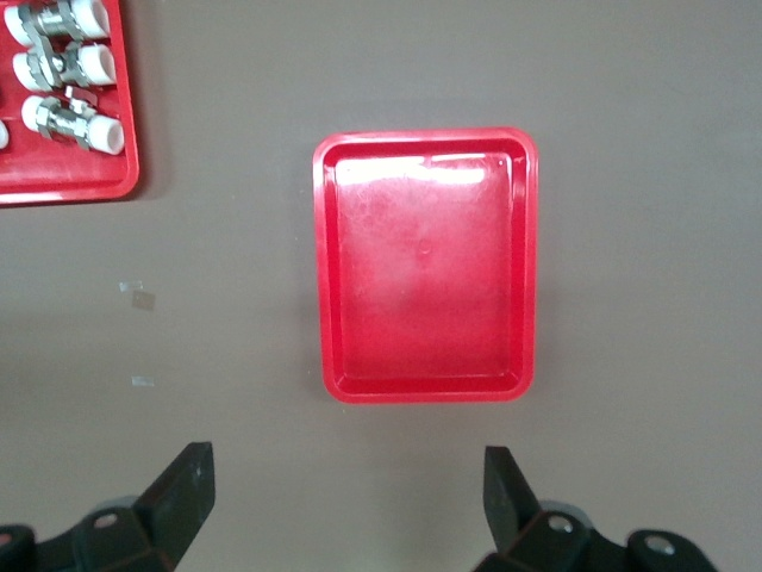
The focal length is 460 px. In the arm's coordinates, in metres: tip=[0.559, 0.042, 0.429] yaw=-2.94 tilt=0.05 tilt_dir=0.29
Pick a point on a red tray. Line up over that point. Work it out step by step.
Red tray: at (426, 213)
Where the gripper would land: (388, 294)
Error right in the image ≈ 0.047 m
Error up in the image ≈ 0.102 m
Image right, in the arm's axes = (cos(yaw), sin(yaw)) = (cos(-2.94), sin(-2.94)) = (-0.980, -0.200)
Image up, in the arm's axes = (-sin(yaw), cos(yaw)) = (0.200, -0.980)
Move = error right × image right + error up × image up = 0.047 × (-0.980, -0.200) + 0.102 × (0.200, -0.980) = (-0.026, -0.109) m
Target = tip + move = (0.559, 0.042) + (-0.026, -0.109) = (0.533, -0.067) m
Distance to move = √((-0.026)² + (-0.109)²) = 0.112 m
Lined up to begin with (within 0.02 m)? 0.112 ≥ 0.02, so no
